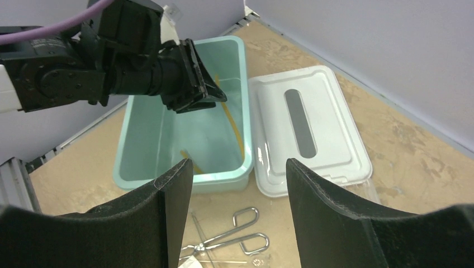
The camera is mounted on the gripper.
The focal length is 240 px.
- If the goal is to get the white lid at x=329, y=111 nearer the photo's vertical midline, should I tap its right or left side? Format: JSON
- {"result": "right"}
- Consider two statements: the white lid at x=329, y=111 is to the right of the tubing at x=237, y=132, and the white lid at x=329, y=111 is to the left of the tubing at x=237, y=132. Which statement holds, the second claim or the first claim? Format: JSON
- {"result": "the first claim"}
